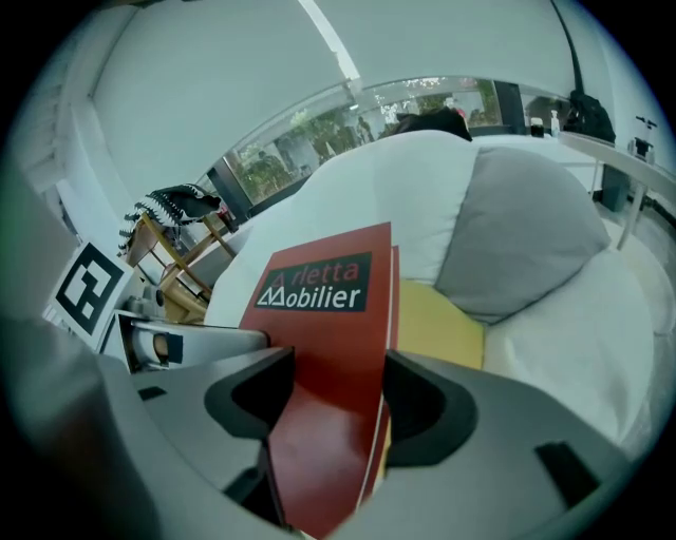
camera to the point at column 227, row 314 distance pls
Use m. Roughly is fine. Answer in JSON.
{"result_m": 0.33}

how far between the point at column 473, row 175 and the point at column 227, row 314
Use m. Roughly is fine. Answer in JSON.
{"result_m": 0.60}

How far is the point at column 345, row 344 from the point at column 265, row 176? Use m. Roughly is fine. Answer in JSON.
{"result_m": 1.05}

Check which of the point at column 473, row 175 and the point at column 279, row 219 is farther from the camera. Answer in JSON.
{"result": "point at column 279, row 219"}

